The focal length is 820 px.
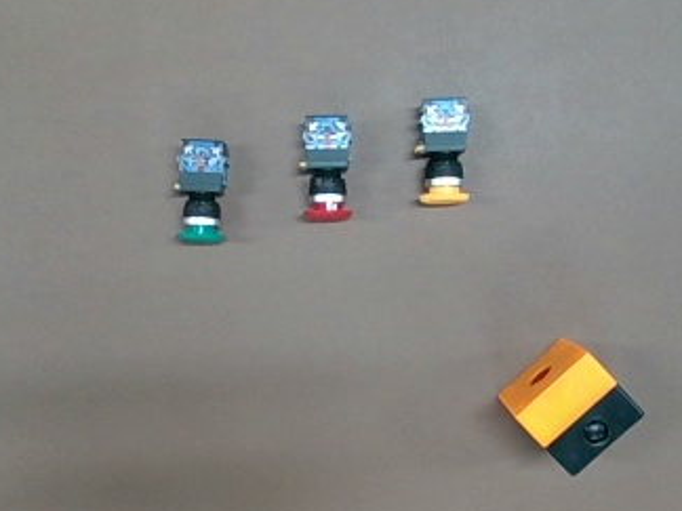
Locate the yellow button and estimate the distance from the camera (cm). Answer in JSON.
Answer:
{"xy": [440, 152], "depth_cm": 64.0}

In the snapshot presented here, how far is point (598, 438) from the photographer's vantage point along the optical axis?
59.4 cm

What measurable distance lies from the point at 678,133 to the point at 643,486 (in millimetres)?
289

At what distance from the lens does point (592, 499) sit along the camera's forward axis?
2.205 ft

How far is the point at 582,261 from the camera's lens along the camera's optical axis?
66.2cm

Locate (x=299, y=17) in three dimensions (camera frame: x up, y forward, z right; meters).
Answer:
(0.183, 0.654, -0.032)

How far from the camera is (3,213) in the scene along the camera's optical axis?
66.2 centimetres

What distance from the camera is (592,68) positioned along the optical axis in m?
0.654

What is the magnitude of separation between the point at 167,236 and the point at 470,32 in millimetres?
287

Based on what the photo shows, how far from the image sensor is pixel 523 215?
66.1 cm

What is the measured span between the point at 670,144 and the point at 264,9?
33.5 cm

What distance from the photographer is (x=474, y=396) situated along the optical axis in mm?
668

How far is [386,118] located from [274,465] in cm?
29.8

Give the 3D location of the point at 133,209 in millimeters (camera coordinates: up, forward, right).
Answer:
(36, 662, -168)

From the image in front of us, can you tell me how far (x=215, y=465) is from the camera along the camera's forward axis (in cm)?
67.2
